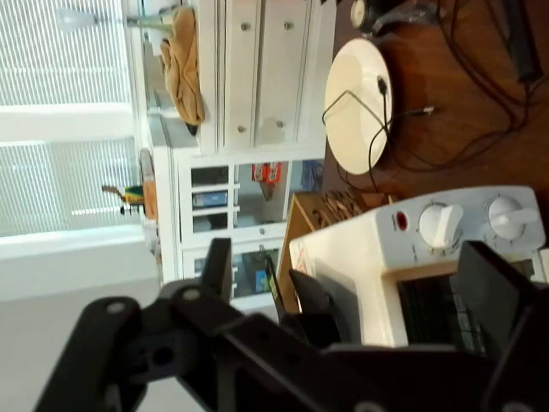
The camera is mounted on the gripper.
Query: what is distance of the surface at 14,186 to the camera
(in feet) Just the number.
Result: 7.2
Query: Depth of the surface at 477,53 from the viewer, in feet? Just the number.
Result: 1.6
Query: Verify: the surface at 3,122 has smaller depth from the camera than the surface at 63,219. Return a boolean.
Result: True
Query: Estimate how far from the lens the surface at 90,118 is. (in feet) Just the number.
Result: 6.9
Query: Estimate the camera's range to the surface at 63,109. (in feet) Just the number.
Result: 6.7
Query: Does the surface at 1,273 sit beyond the 4 feet mark from the camera? Return a boolean.
Result: True
Query: Estimate the true distance between the surface at 90,118 and the surface at 3,122. (in feet) Just the number.
Result: 1.3
